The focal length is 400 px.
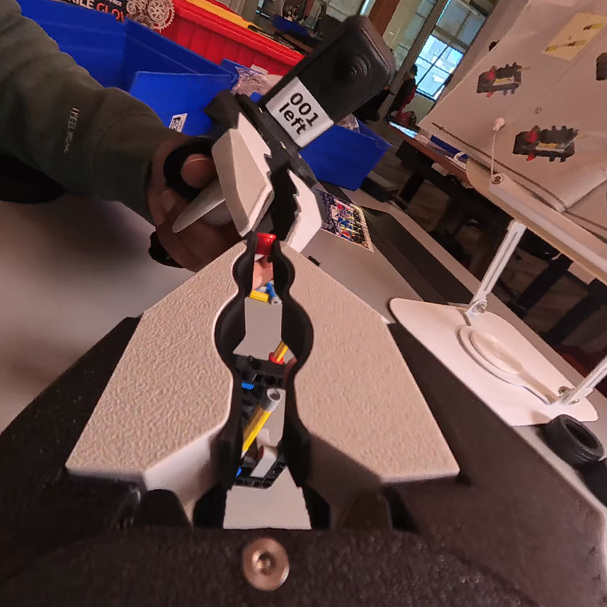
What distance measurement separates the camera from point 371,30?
238 millimetres

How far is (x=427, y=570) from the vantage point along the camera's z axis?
53 millimetres

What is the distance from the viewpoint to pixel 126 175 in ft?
0.95

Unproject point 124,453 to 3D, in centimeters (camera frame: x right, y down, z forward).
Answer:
(-3.0, 2.4, 6.5)

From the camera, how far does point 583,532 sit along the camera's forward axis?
0.06 metres

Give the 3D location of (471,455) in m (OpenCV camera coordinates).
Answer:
(0.027, 0.024, 0.071)

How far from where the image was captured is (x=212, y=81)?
21.45 inches

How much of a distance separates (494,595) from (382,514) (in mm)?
15

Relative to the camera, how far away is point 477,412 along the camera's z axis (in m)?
0.08

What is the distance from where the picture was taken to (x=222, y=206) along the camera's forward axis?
0.746ft

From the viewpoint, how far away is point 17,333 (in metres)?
0.22

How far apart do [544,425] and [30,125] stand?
20.73 inches

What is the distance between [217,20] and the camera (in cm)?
75.2

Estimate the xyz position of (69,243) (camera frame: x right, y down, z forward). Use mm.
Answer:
(-190, -50, 302)
